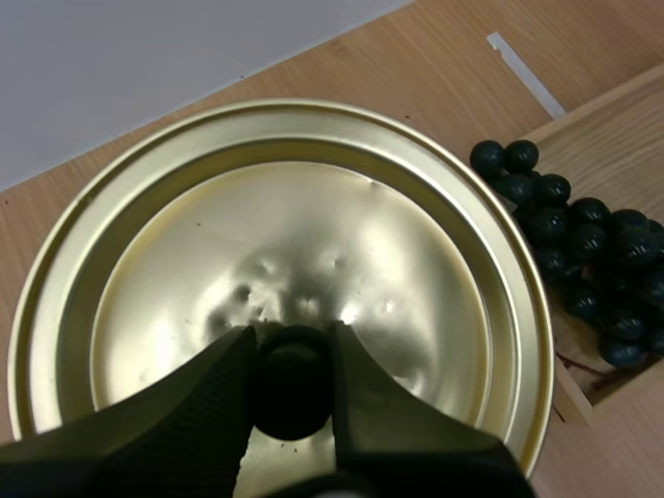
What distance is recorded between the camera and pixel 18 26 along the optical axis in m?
0.311

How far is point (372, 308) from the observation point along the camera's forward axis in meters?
0.154

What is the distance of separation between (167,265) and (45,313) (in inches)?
1.69

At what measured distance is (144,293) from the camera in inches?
5.89

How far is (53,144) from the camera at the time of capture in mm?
277

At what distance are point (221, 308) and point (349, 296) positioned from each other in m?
0.048

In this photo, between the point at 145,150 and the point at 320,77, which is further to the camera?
the point at 320,77

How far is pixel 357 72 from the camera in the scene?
12.00 inches

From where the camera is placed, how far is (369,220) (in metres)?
0.157

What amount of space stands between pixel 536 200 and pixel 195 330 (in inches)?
7.65

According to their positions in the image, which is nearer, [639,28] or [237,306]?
[237,306]

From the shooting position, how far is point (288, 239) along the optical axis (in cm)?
15.5

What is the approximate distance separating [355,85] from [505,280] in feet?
0.681

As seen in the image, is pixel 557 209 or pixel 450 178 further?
pixel 557 209

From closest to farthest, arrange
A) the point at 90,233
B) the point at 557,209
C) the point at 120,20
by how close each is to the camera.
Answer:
the point at 90,233
the point at 557,209
the point at 120,20

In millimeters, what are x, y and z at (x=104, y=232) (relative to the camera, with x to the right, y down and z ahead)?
(-85, -5, 144)

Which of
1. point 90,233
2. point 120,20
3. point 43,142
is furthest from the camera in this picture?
point 120,20

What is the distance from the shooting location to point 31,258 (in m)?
0.260

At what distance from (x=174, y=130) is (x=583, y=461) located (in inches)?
10.92

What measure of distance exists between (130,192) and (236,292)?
53 mm

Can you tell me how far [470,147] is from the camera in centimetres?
28.9

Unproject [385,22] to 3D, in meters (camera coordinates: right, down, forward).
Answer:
(0.037, -0.179, 0.318)

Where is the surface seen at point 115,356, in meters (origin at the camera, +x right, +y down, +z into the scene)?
(-0.082, 0.040, 0.147)
